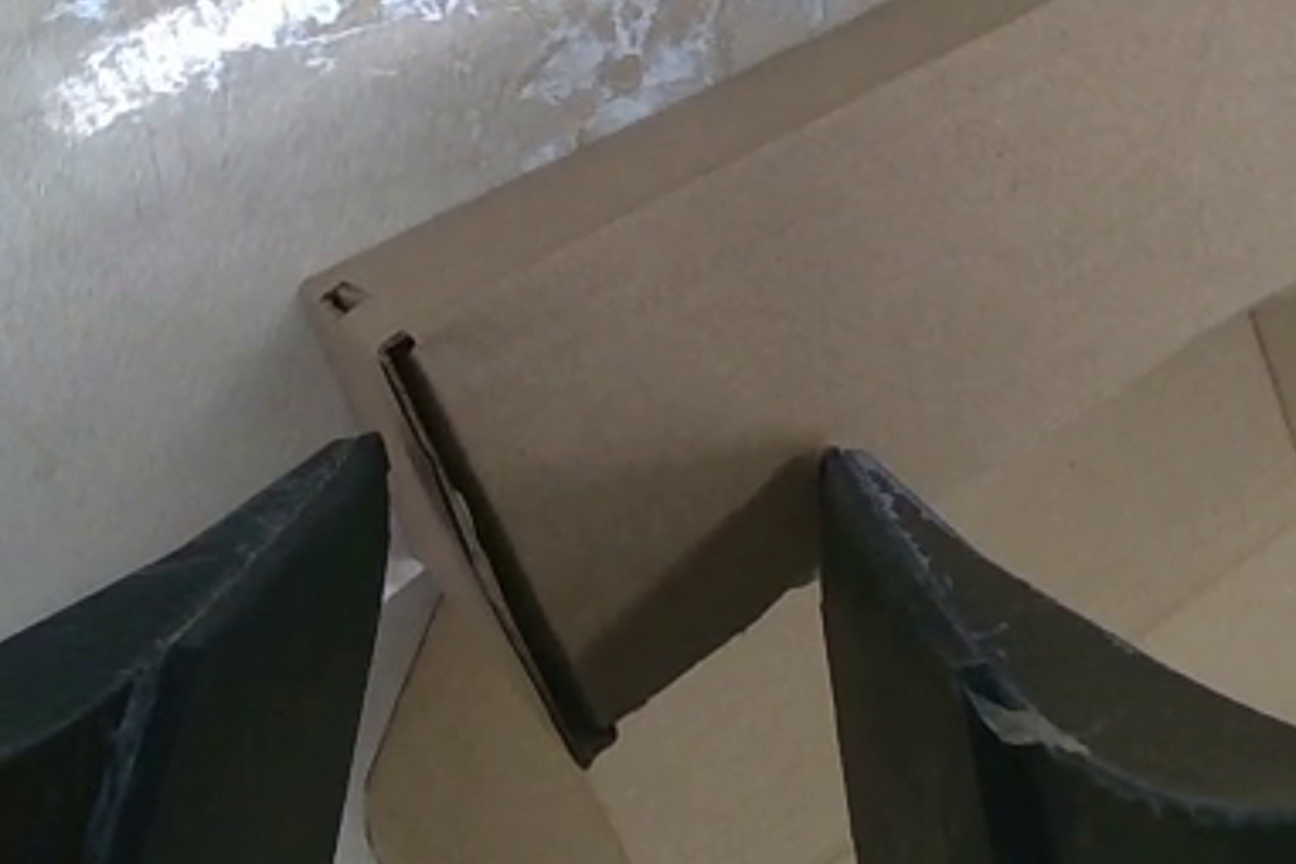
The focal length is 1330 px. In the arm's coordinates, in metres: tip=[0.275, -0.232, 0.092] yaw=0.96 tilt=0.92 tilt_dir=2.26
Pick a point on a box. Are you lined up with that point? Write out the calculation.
Box: pixel (1083, 236)
Spot straight below the gripper: (598, 468)
Offset right in the picture ~ 0.057 m
Offset up in the picture ~ 0.027 m
Picture right, in the arm's axes = (cos(yaw), sin(yaw)) = (cos(0.96), sin(0.96)) = (0.574, 0.819)
Picture up, in the arm's axes = (-sin(yaw), cos(yaw)) = (-0.819, 0.574)
Move = offset right * picture right + offset up * picture up = 0.057 * (0.574, 0.819) + 0.027 * (-0.819, 0.574) = (0.011, 0.062) m
Goal = tip + move = (0.275, -0.232) + (0.011, 0.062) = (0.286, -0.170) m
Distance to move = sqrt(0.011**2 + 0.062**2) = 0.063 m
Lined up (within 0.02 m)? 0.063 >= 0.02, so no
